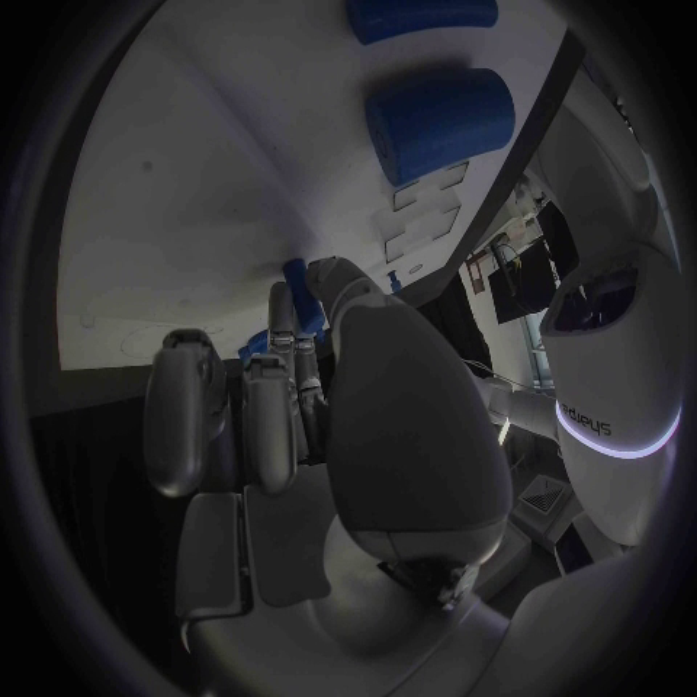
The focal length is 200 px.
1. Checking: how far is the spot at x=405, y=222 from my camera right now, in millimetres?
129 mm
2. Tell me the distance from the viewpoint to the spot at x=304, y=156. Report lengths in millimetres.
72 mm
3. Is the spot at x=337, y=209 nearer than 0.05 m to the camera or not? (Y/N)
N
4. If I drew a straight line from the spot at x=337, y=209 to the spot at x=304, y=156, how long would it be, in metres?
0.044 m
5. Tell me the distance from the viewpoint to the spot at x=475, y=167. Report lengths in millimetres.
110 mm
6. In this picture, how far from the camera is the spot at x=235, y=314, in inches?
5.8 in
